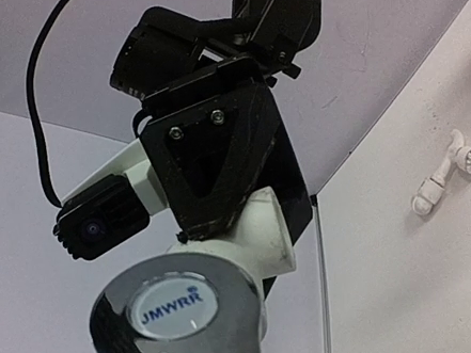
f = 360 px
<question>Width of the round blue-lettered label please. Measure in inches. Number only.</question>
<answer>0.8</answer>
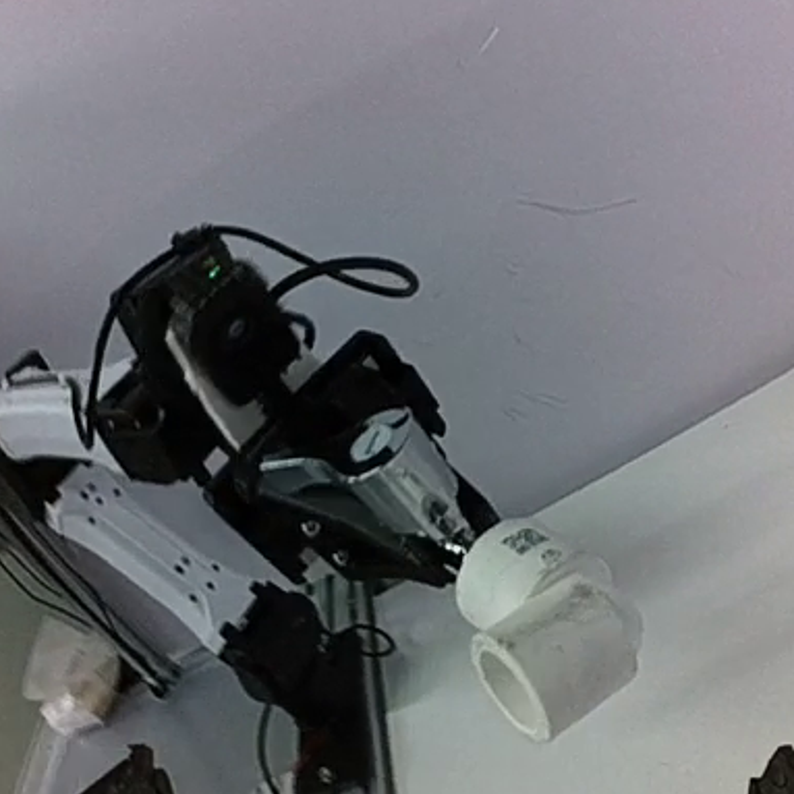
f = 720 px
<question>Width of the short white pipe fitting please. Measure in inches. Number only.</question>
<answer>1.7</answer>
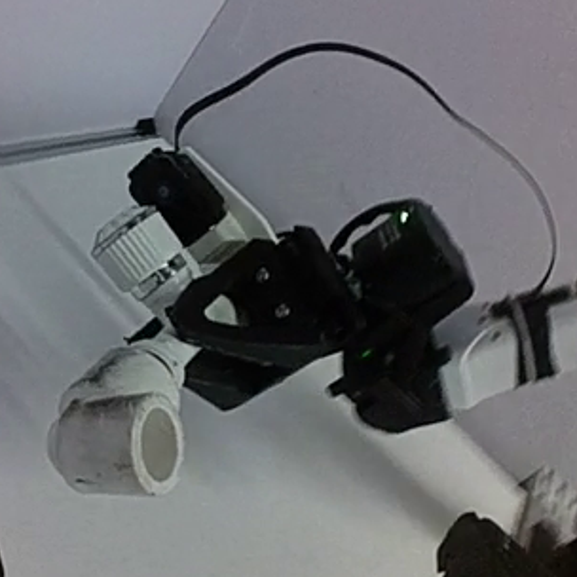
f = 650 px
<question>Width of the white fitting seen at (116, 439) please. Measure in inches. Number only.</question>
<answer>1.6</answer>
